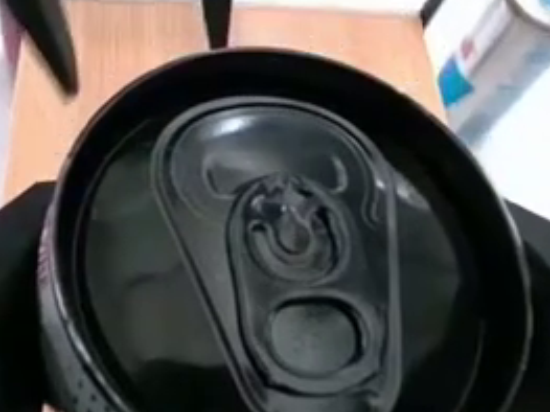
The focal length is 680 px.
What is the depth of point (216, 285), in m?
0.08
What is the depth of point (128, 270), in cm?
8.3
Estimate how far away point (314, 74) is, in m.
0.10
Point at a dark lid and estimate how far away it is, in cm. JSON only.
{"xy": [287, 323], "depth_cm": 8.1}
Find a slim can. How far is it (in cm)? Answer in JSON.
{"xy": [538, 13], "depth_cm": 37.9}
